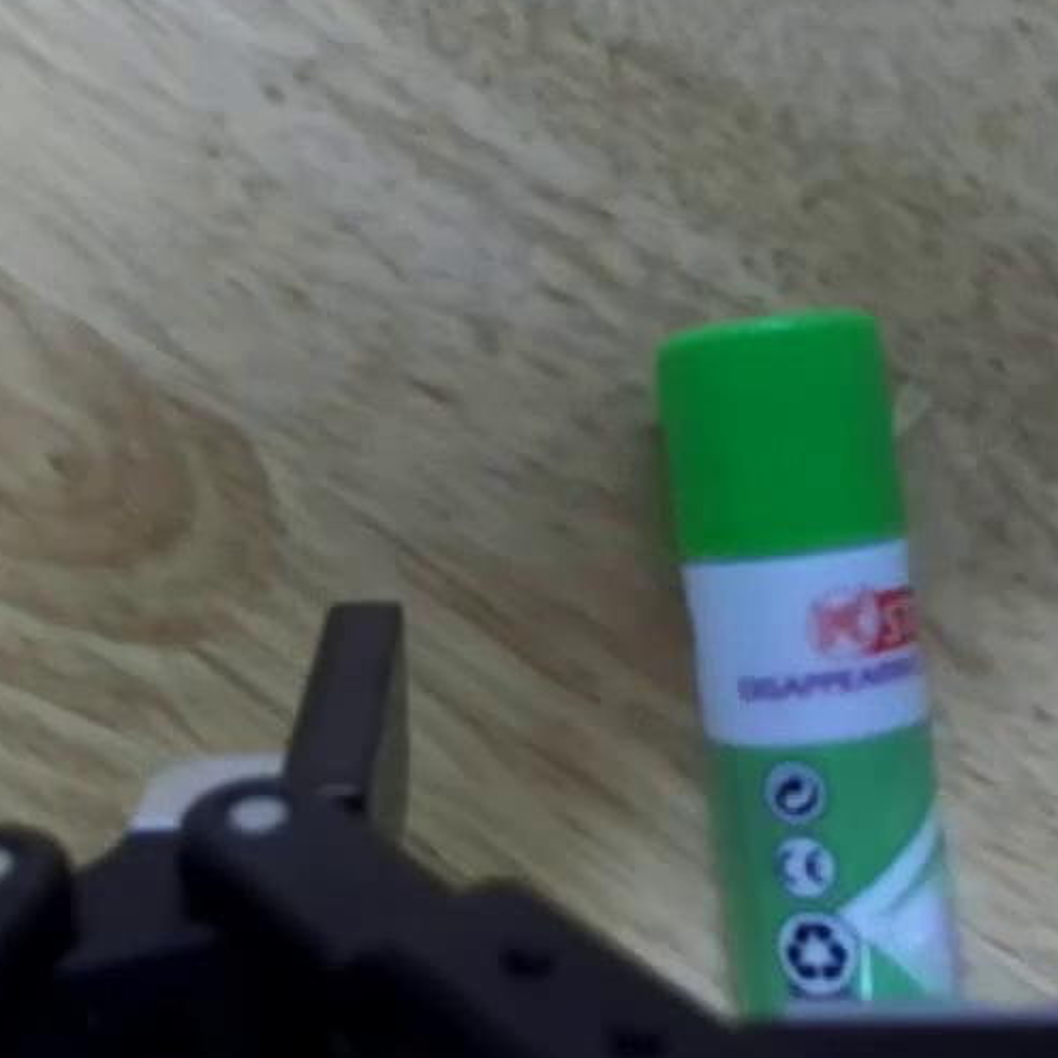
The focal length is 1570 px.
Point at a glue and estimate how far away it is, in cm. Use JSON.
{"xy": [796, 640], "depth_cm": 16.7}
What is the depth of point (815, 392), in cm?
16.7
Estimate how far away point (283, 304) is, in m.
0.19
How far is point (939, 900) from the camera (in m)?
0.17
